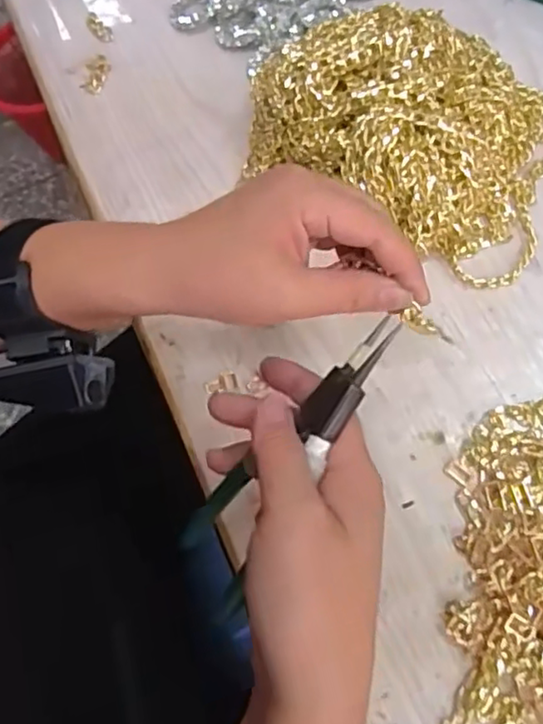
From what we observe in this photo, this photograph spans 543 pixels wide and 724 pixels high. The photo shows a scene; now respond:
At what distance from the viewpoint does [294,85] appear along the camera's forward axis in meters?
0.430

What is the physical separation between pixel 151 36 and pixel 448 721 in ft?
1.860

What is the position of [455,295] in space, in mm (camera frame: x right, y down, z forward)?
(134, -50, 444)

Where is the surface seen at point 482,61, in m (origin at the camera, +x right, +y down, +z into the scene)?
(0.169, -0.239, 0.457)

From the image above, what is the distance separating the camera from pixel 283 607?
25.7 cm

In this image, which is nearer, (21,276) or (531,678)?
(21,276)

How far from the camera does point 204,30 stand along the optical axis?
0.538m

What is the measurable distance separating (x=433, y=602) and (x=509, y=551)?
0.175ft

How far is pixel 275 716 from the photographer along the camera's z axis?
10.29 inches

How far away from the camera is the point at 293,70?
1.410 ft

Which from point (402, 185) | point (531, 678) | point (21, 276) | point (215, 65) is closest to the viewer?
point (21, 276)

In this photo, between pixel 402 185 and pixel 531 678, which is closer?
pixel 531 678

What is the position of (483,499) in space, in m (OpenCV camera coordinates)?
(0.132, 0.081, 0.398)

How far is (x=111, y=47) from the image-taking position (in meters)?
0.553

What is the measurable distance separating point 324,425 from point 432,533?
14.4cm

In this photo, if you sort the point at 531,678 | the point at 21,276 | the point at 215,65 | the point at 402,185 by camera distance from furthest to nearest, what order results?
1. the point at 215,65
2. the point at 402,185
3. the point at 531,678
4. the point at 21,276

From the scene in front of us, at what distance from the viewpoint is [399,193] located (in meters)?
0.413

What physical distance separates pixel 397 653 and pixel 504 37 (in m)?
0.511

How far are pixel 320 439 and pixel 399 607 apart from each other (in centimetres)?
14.7

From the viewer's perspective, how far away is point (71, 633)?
383mm

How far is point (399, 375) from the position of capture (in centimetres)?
43.0

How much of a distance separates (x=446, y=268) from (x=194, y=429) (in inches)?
8.35

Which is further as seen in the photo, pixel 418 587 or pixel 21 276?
pixel 418 587
